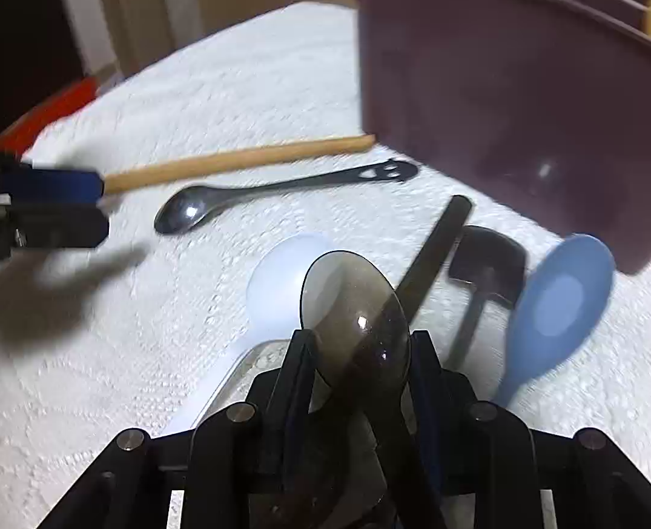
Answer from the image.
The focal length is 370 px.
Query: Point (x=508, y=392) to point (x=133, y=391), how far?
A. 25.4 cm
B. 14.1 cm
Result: B
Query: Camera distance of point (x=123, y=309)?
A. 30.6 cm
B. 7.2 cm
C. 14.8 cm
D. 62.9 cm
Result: C
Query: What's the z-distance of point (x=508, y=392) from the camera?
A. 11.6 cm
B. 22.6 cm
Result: A
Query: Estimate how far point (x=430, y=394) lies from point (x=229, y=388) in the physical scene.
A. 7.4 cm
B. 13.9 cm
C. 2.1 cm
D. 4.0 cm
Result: A
